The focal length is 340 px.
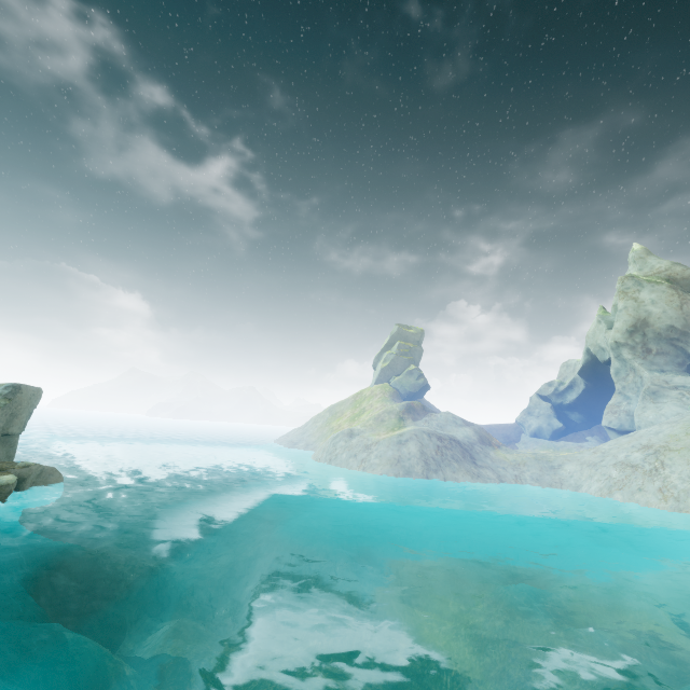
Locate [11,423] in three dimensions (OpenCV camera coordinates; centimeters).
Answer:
(-1906, 446, 1970)

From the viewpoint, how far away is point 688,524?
77.5 feet

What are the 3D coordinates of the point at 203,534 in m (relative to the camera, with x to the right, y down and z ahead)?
(-12.69, 16.93, 30.88)

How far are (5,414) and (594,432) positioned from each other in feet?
232

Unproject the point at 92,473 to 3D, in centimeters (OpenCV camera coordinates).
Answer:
(-3978, 2027, 5428)

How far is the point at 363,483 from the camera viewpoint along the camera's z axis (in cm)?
3191

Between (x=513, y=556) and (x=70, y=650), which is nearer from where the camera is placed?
(x=70, y=650)

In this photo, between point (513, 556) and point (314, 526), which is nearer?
point (513, 556)

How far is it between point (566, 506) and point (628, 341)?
84.8ft

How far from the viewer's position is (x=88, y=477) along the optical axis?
53.4 meters

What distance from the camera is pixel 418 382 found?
207ft

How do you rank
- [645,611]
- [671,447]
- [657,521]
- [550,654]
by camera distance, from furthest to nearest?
[671,447] → [657,521] → [645,611] → [550,654]

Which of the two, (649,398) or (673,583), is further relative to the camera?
(649,398)

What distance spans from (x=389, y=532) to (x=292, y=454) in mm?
30944

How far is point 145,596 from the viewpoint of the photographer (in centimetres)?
2122

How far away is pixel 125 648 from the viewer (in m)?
18.4

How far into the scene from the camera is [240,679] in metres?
15.0

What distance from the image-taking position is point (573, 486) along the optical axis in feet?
105

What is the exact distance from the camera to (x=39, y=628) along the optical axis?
11.6m

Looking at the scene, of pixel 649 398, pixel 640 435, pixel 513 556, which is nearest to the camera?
pixel 513 556

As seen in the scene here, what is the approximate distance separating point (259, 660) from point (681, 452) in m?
34.6

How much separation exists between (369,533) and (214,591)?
11460 mm

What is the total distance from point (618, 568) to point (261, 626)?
21.4m
